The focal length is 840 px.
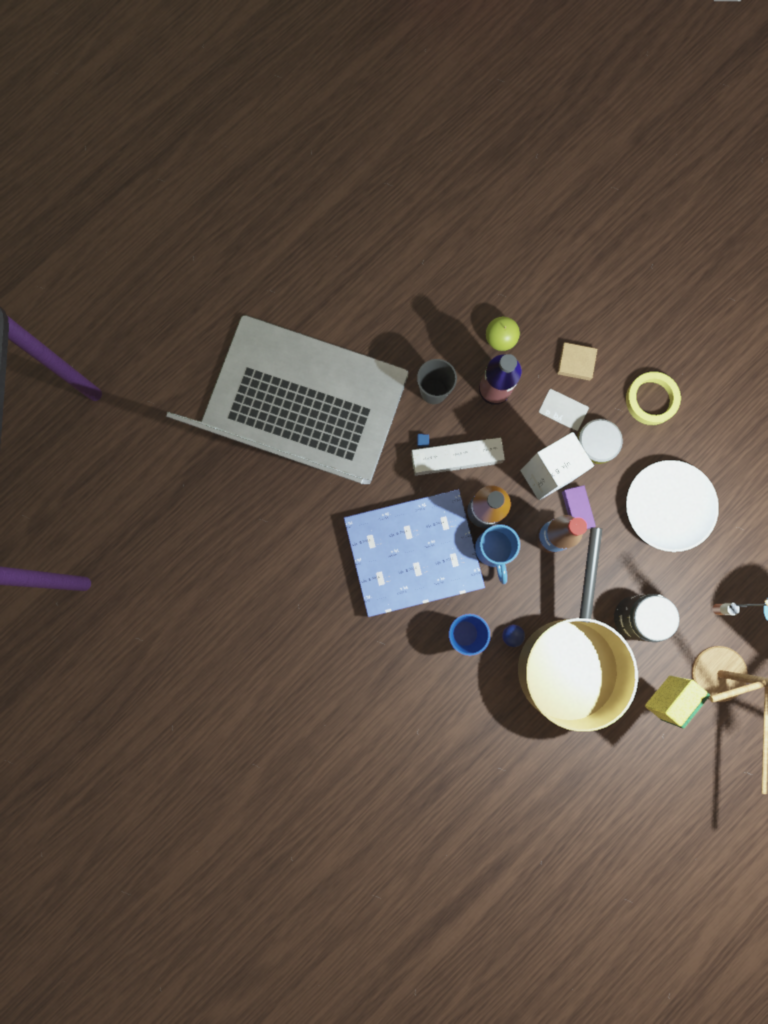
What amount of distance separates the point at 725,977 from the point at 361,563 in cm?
102.5

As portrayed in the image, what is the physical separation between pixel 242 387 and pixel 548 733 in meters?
0.904

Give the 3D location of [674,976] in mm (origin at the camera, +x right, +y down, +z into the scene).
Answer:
(540, 864, 1557)

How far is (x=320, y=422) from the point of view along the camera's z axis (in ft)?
5.464

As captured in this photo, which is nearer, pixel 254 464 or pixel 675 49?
pixel 254 464

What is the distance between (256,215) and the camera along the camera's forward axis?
173.0 cm

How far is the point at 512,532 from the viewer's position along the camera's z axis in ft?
5.162

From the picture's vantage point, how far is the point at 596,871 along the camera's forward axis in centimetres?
157.8

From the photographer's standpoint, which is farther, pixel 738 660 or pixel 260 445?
pixel 738 660

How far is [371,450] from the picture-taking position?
5.447 ft

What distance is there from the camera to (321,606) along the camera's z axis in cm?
163.5

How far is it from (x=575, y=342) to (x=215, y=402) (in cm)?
73.7

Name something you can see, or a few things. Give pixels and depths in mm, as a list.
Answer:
- block (578, 504): 1633 mm

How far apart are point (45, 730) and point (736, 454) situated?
1.457 meters

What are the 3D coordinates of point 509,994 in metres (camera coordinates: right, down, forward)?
(0.233, 0.894, 1.551)

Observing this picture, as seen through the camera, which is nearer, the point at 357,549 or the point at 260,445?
the point at 260,445

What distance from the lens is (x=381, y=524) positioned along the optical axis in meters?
1.627

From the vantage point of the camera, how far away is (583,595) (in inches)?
59.97
